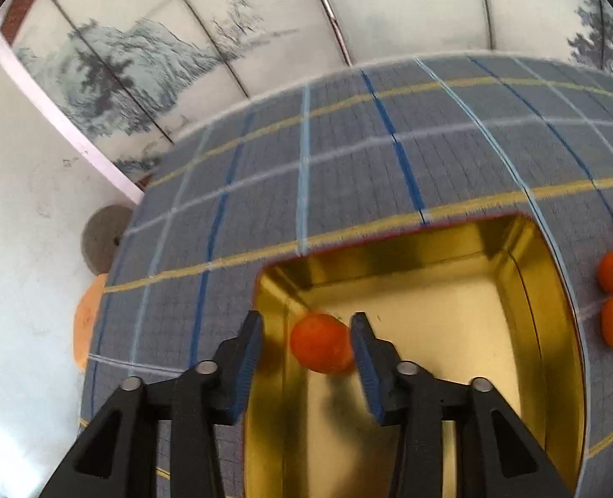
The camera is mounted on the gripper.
* **point x=151, y=165 distance from lens:** 1250 millimeters.
* **depth to point x=111, y=364:** 229 millimeters.
* **distant one of point x=520, y=305, point x=454, y=102:** Point x=454, y=102.
* **point x=332, y=404 camera range:** 142 millimeters.
* **depth of point x=358, y=424:** 130 millimeters.
